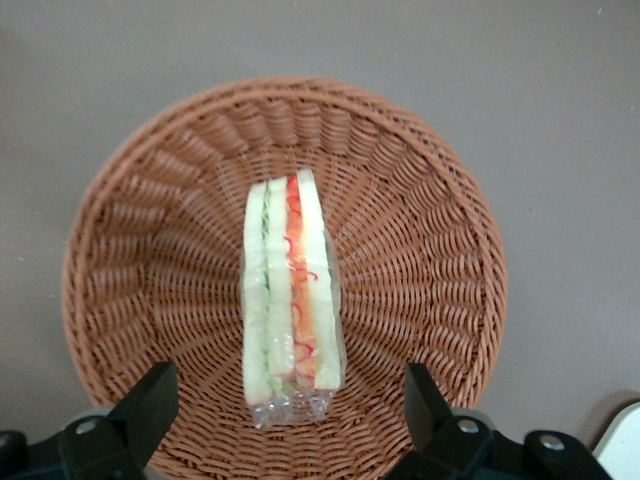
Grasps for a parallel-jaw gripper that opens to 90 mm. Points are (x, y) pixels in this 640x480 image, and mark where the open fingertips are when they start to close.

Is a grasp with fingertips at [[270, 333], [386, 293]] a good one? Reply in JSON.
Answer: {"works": false, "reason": "finger_hits_object"}

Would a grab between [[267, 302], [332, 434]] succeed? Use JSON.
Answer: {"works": false, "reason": "slips"}

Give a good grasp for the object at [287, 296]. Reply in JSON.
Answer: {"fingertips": [[232, 310], [350, 278]]}

